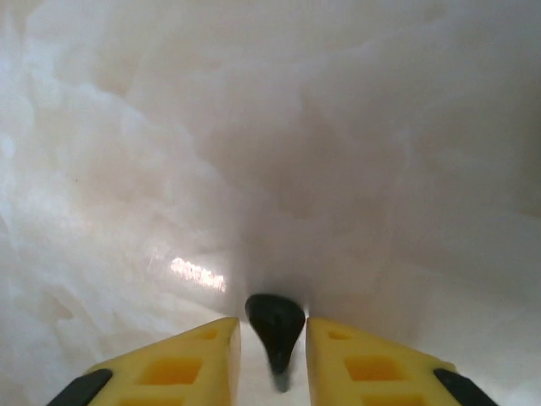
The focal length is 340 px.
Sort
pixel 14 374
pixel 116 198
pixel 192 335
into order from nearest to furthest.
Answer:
pixel 192 335, pixel 116 198, pixel 14 374

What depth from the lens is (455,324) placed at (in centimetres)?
8.6

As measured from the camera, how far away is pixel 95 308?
11.2cm

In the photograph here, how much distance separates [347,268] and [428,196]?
2.7 cm

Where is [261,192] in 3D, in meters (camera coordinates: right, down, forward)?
(-0.002, -0.003, 0.089)

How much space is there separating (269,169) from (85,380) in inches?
2.31

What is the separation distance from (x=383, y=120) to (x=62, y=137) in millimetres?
89

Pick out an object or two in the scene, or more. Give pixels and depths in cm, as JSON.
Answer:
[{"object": "black bud", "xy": [274, 322], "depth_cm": 9.0}]

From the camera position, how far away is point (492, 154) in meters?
0.07

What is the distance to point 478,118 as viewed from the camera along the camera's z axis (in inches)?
2.88

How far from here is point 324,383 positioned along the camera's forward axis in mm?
68

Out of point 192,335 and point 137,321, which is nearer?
point 192,335

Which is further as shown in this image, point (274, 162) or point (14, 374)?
point (14, 374)

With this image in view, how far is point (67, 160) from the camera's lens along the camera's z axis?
100mm

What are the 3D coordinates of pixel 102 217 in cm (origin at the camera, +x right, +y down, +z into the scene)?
(-5.1, 0.4, 10.2)

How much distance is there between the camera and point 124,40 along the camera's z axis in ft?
0.28

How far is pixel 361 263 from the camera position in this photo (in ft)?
0.29

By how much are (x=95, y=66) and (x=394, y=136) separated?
7.9 cm
